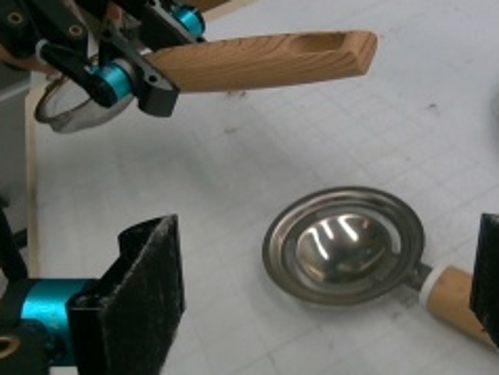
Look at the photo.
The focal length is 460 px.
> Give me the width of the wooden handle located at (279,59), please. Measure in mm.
19 mm wide.
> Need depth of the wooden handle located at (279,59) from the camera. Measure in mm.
The wooden handle located at (279,59) sits about 166 mm away.
